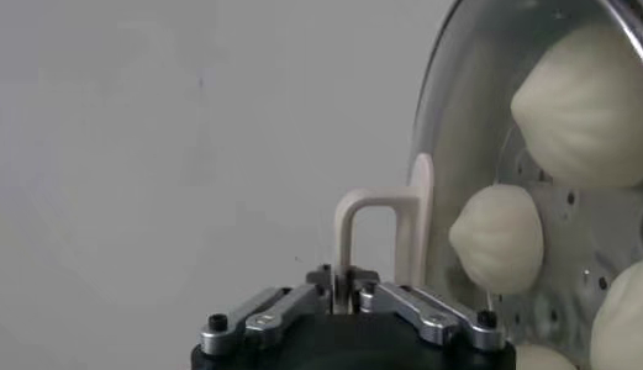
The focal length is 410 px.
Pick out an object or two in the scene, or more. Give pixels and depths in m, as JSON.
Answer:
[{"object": "steamed baozi", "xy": [593, 102], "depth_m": 0.164}]

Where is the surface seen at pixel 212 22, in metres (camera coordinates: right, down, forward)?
(-0.140, -0.209, 0.517)

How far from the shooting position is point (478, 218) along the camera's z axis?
0.905ft

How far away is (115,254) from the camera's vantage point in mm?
564

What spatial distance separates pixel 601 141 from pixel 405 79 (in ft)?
1.239

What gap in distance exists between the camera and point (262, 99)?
532 millimetres

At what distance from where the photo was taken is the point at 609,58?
19.2 centimetres

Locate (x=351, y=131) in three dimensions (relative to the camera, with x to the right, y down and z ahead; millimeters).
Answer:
(39, -71, 536)

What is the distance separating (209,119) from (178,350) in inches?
13.26

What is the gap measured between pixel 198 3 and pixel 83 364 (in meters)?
0.537

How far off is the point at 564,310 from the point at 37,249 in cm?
63.3

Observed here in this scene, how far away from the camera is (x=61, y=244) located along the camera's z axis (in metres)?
0.563

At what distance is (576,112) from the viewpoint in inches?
6.64

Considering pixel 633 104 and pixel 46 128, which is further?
pixel 46 128

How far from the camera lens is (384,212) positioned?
1.804 feet

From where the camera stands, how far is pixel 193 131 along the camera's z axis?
54.0cm

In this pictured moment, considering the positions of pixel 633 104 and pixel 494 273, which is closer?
pixel 633 104

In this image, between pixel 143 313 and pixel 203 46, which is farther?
pixel 143 313
